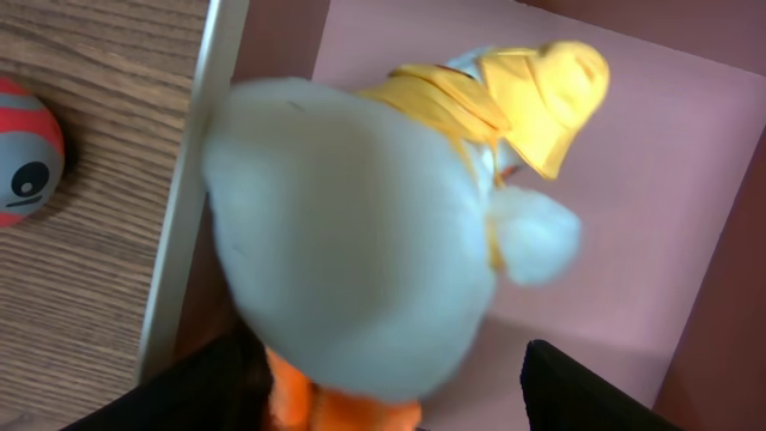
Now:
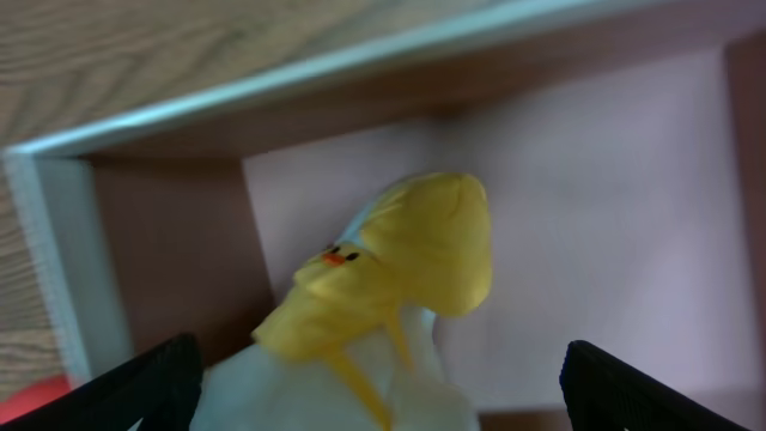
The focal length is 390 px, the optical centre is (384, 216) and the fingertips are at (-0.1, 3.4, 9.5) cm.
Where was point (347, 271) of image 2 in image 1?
[468, 83]
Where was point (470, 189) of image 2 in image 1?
[602, 71]
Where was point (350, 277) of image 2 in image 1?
[471, 88]
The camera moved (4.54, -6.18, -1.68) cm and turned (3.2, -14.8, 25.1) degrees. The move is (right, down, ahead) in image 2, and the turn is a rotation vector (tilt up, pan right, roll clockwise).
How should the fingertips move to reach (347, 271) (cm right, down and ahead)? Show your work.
In image 1: (468, 83)
Lens distortion: small
Corrected for the turn = (468, 83) rotated by (-3.2, 14.8, -25.1) degrees = (510, 51)
Shift in y = 51 - 271 = -220 px
Pixels from centre = 51 - 216 = -165 px
Depth = (focal length · move down - pixels from centre · move ahead) / shift = (390 · (-6.18) - (-165) · (-1.68)) / (-220) = (-2410.2 - 277.2) / (-220) = -2687.4 / (-220) = 12.2 cm
Right of the camera = (x - centre x) · depth / focal length = (347 - 384) · 12.2 / 390 = -1.2 cm
Down from the camera = (y - centre y) · depth / focal length = (271 - 216) · 12.2 / 390 = 1.7 cm
Offset = (right, down, depth) - fingertips = (-1.2, 1.7, 12.2) - (-0.1, 3.4, 9.5) = (-1.1, -1.7, 2.7) cm
Between the fingers? no
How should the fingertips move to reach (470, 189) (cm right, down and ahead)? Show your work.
In image 1: (602, 71)
Lens distortion: small
Corrected for the turn = (602, 71) rotated by (-3.2, 14.8, -25.1) degrees = (649, -41)
Shift in y = -41 - 189 = -230 px
Pixels from centre = -41 - 216 = -257 px
Depth = (focal length · move down - pixels from centre · move ahead) / shift = (390 · (-6.18) - (-257) · (-1.68)) / (-230) = (-2410.2 - 431.76) / (-230) = -2841.96 / (-230) = 12.4 cm
Right of the camera = (x - centre x) · depth / focal length = (470 - 384) · 12.4 / 390 = 2.7 cm
Down from the camera = (y - centre y) · depth / focal length = (189 - 216) · 12.4 / 390 = -0.9 cm
Offset = (right, down, depth) - fingertips = (2.7, -0.9, 12.4) - (-0.1, 3.4, 9.5) = (2.8, -4.3, 2.9) cm
Between the fingers? no
